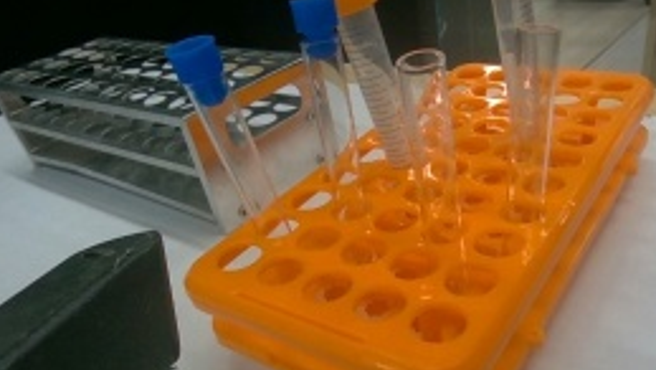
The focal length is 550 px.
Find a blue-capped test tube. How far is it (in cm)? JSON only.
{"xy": [193, 57], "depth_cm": 17.7}
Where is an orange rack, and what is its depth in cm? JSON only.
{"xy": [398, 318], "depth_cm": 17.6}
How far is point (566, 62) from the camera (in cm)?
249.6
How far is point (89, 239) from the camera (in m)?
0.339
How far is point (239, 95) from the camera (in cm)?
30.4
